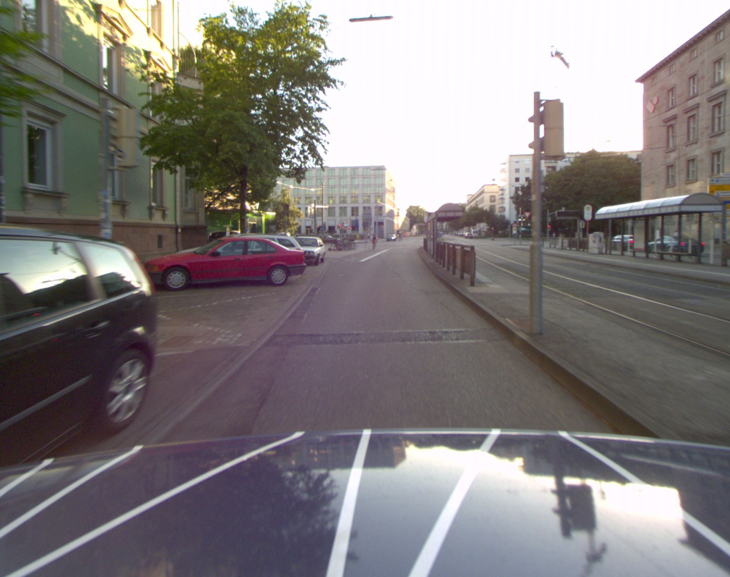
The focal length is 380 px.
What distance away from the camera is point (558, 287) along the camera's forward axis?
38.1ft

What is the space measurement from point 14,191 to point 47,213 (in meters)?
1.23

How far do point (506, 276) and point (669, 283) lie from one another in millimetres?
5136

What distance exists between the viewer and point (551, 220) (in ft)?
234

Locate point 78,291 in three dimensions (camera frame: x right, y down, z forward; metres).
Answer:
(-2.05, 0.01, 2.77)

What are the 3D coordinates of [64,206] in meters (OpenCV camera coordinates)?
(-9.08, -2.53, 11.35)

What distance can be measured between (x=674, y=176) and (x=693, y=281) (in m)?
37.7

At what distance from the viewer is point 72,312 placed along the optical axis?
2.63 metres

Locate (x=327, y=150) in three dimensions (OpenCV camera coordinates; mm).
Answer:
(-1731, -6323, 16710)

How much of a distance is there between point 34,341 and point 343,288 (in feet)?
31.0

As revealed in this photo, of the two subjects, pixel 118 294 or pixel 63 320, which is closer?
pixel 63 320

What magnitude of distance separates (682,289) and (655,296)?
7.51 ft

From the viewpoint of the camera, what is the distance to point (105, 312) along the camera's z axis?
114 inches

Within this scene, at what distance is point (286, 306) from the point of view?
874 cm

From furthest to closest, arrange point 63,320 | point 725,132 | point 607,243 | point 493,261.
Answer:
point 725,132 → point 607,243 → point 493,261 → point 63,320

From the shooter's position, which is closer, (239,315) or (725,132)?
(239,315)

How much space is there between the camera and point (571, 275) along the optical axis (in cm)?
1504

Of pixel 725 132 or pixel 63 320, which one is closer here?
pixel 63 320

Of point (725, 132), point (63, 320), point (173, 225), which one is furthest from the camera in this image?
point (725, 132)

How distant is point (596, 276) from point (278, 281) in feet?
39.7

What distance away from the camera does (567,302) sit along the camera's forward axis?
8.92 meters

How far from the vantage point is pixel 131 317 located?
3.19 meters

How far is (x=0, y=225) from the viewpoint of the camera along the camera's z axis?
9085 mm
